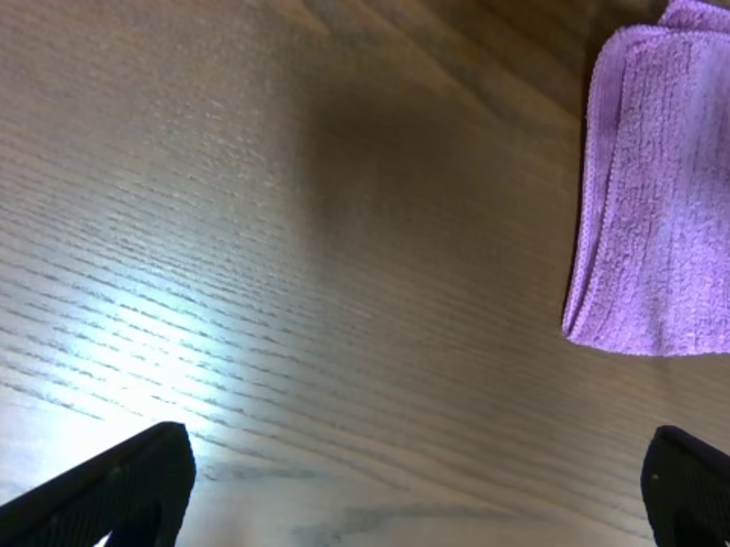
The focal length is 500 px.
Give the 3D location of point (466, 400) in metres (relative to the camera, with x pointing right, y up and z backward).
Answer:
(0.049, -0.062, -0.236)

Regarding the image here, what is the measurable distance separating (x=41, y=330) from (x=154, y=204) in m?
0.07

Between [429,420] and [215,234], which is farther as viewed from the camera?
[429,420]

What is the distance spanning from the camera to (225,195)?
8.06 inches

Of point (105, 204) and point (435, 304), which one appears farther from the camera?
point (435, 304)

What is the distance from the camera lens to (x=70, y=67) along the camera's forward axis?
190 millimetres

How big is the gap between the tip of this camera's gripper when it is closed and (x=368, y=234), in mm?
131

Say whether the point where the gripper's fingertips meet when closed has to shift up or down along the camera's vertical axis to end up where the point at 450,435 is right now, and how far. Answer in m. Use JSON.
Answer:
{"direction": "down", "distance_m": 0.045}

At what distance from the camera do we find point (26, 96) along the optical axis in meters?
0.19

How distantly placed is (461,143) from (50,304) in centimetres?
17.8

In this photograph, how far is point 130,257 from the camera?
0.670 ft

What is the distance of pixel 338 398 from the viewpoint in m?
0.23

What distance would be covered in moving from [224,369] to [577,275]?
0.17m

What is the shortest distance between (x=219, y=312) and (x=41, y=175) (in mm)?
82

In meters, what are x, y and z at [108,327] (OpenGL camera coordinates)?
(-0.102, -0.022, -0.208)

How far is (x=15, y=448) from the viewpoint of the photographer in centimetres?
21.2

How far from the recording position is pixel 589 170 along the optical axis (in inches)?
8.73

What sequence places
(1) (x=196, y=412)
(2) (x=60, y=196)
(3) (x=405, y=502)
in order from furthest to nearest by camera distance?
(3) (x=405, y=502) → (1) (x=196, y=412) → (2) (x=60, y=196)

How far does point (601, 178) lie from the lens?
0.22 m

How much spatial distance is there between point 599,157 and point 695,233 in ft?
0.22

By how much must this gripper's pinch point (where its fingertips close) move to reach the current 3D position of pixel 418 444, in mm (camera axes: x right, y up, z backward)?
(18, -49, -142)

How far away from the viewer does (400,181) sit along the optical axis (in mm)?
213

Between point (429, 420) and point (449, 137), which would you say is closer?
point (449, 137)

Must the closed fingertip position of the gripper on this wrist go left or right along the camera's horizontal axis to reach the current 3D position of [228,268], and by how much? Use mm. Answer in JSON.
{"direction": "left", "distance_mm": 64}

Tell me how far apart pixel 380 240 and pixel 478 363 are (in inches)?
3.01

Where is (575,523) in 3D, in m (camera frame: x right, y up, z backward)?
(0.115, -0.137, -0.258)

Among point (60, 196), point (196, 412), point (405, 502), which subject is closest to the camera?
point (60, 196)
